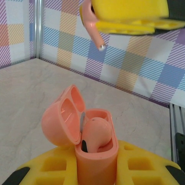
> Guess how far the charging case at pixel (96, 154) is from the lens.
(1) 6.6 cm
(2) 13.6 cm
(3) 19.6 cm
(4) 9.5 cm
1
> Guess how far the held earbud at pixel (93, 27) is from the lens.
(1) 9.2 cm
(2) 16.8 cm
1
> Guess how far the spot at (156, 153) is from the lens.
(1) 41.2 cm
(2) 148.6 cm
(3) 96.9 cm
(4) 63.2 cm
1
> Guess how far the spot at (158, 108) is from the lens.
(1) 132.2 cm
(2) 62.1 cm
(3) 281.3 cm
2
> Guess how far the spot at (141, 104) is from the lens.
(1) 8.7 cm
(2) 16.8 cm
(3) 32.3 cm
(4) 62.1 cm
4
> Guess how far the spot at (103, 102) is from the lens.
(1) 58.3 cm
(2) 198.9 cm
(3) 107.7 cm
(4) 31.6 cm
1
